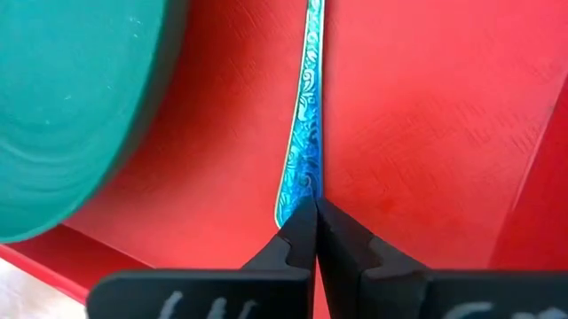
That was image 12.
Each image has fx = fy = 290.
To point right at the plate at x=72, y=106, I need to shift 123 millimeters left and 29 millimeters up.
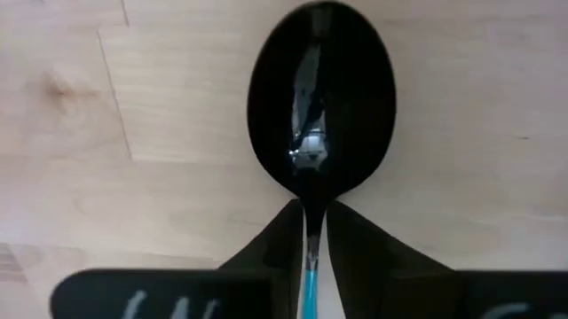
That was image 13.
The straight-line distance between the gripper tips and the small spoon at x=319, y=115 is 40 millimeters.
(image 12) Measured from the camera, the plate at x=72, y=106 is 150 millimeters away.
